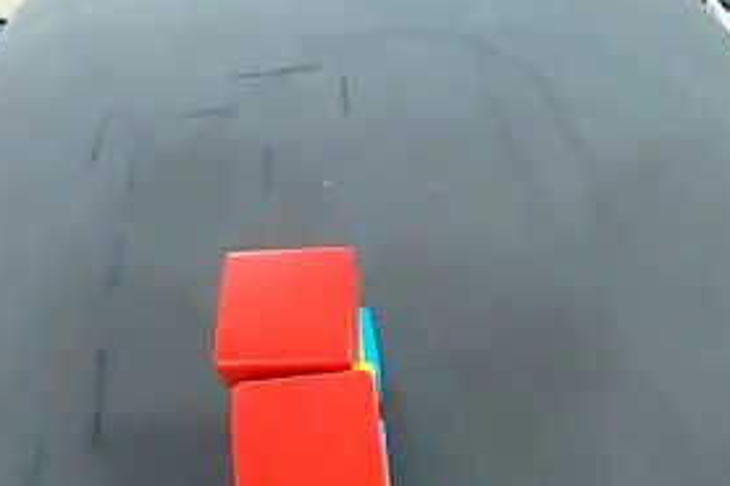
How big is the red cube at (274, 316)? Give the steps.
Physical size ≈ 3.1 cm
Edges: (219, 319), (358, 312)
Size in the image = √((358 - 219)² + (319 - 312)²) = 139 px
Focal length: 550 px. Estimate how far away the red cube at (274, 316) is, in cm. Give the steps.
Distance = focal length × physical size / size in the image = 550 × 3.1 / 139 = 12.3 cm
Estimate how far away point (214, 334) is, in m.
0.256
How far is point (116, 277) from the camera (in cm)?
27.5
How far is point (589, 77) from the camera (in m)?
0.324
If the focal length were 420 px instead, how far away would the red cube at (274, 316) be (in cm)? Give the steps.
Distance = focal length × physical size / size in the image = 420 × 3.1 / 139 = 9.4 cm
